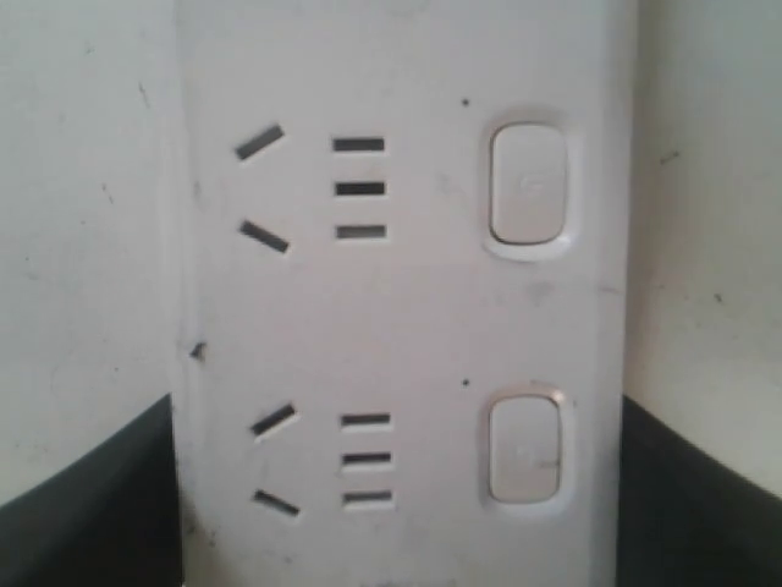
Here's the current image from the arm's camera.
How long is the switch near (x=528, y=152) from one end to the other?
16 mm end to end.
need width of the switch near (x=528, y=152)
I'd say 10 mm.
